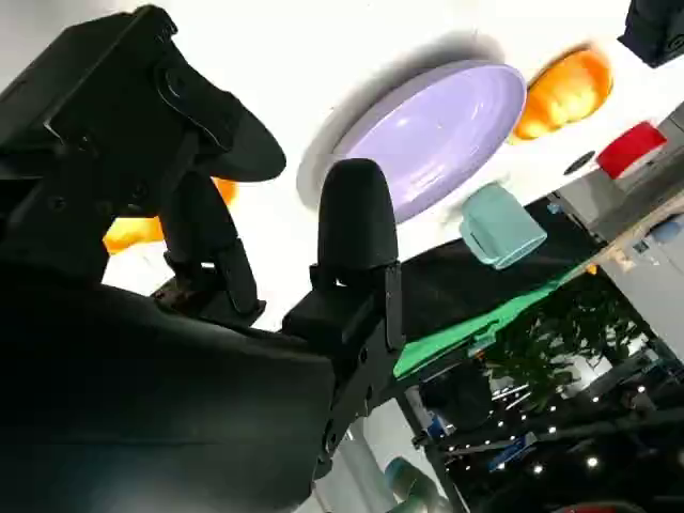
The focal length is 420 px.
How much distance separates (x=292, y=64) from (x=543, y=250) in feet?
3.494

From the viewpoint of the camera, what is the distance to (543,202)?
116.9 cm

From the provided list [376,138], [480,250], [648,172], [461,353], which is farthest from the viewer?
[648,172]

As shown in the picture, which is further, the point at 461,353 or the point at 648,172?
the point at 648,172

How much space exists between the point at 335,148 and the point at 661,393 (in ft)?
17.351

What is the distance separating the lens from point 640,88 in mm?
530

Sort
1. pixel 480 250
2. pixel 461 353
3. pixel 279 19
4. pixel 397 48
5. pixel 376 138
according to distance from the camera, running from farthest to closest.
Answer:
1. pixel 461 353
2. pixel 480 250
3. pixel 376 138
4. pixel 397 48
5. pixel 279 19

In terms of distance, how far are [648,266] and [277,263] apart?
2.567 meters

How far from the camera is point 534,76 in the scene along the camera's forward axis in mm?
369

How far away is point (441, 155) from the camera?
0.396 m

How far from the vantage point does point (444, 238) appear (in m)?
0.664

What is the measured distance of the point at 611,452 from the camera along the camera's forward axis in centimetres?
443.0

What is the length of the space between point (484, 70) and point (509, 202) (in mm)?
298

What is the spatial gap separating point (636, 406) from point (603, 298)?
1.443m

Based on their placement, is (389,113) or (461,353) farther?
(461,353)

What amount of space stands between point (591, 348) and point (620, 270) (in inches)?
75.58

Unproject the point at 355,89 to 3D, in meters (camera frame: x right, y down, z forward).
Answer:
(0.008, -0.109, 0.266)

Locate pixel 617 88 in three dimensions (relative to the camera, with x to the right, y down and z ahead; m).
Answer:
(0.325, -0.204, 0.489)

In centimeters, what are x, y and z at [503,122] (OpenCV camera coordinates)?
(14.2, -12.2, 36.7)

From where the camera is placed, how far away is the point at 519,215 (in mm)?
538

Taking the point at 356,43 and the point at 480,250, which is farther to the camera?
the point at 480,250

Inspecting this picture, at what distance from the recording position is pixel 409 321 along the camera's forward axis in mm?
970

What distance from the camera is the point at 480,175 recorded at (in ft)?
1.674
